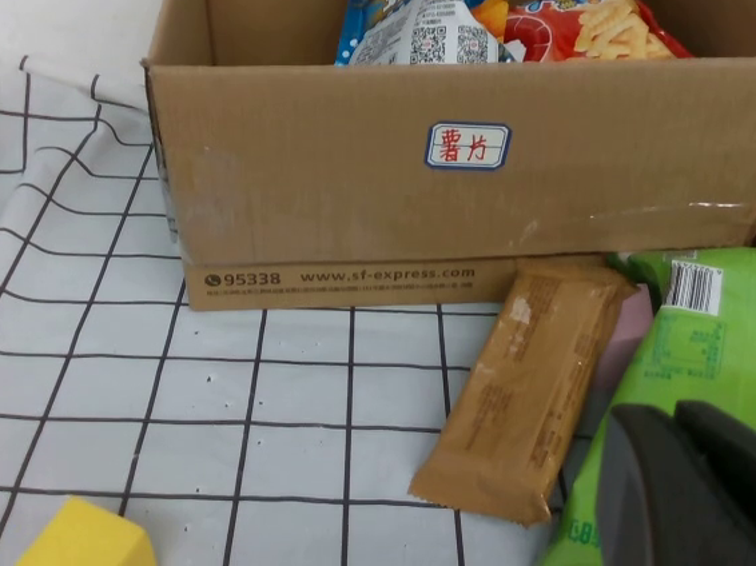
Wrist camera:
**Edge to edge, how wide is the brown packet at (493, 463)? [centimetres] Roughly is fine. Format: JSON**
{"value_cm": 5}

